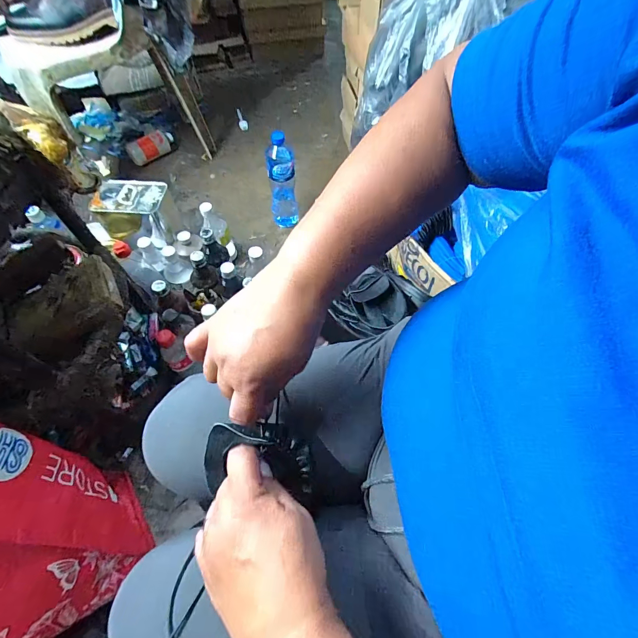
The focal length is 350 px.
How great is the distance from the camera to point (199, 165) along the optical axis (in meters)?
1.204

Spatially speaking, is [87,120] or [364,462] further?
[87,120]

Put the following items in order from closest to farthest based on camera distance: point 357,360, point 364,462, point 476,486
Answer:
point 476,486 → point 364,462 → point 357,360

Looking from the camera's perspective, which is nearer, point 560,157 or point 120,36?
point 560,157

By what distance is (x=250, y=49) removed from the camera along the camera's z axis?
1509mm

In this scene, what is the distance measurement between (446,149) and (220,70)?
5.294 feet

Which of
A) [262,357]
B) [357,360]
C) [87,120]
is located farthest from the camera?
[87,120]

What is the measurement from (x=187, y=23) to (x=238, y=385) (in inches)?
42.71

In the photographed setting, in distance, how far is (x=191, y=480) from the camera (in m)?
0.358

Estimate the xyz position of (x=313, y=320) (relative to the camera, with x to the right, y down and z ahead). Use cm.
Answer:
(-0.5, 0.1, 26.9)

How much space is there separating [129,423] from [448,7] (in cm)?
95.4

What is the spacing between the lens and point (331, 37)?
5.087 ft

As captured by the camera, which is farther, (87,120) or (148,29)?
(87,120)

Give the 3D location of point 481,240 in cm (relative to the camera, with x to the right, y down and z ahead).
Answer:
(30.9, -14.9, 66.2)

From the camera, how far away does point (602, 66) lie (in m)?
0.161

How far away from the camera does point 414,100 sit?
26.0 cm

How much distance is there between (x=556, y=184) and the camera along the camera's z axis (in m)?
0.177

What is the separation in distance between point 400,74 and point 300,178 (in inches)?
28.33

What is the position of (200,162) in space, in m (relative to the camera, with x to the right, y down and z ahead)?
(-0.412, -0.547, 1.217)

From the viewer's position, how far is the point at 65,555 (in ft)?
1.533

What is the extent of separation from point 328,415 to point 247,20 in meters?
1.747

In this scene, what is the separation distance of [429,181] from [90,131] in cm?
143.2

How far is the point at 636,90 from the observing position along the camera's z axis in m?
0.141
